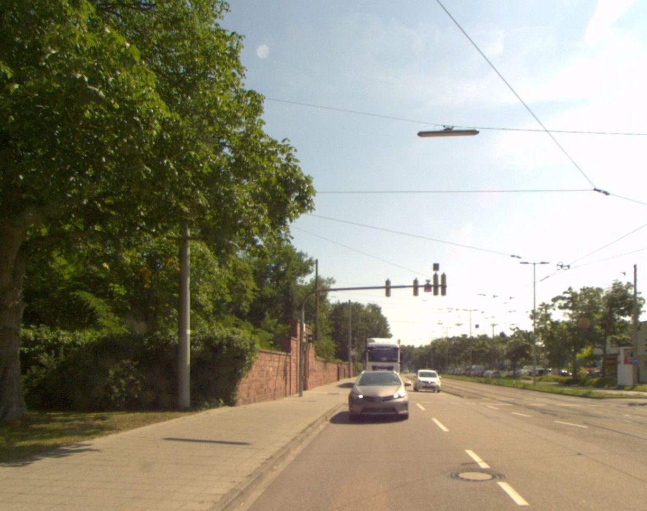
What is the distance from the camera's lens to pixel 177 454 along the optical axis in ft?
26.4

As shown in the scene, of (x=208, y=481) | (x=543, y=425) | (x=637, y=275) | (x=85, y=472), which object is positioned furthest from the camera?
(x=637, y=275)

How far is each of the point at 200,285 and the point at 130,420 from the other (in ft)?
19.5

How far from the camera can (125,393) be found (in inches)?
551

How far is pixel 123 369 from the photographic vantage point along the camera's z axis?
46.5 feet

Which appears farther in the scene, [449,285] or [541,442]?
[449,285]

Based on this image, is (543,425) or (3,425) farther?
(543,425)

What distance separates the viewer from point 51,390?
1382cm

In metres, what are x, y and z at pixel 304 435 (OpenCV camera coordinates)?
(-0.42, 4.03, 10.52)

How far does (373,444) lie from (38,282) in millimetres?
25026

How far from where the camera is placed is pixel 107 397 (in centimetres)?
1340

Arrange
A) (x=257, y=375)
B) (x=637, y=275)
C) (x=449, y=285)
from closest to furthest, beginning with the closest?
(x=257, y=375) → (x=449, y=285) → (x=637, y=275)

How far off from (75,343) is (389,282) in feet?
46.9

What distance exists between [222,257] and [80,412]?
7.27 meters

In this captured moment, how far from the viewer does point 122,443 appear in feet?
29.2

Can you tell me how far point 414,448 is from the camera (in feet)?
29.8

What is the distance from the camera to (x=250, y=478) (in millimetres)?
6464

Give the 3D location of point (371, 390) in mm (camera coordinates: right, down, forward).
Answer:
(1419, 3846, 13511)

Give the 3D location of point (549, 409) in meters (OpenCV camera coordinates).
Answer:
(9.41, 6.16, 18.23)

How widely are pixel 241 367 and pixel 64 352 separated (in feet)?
17.1

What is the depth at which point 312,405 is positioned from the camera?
738 inches

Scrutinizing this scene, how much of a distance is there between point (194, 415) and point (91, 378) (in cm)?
293

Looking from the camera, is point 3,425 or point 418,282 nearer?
point 3,425
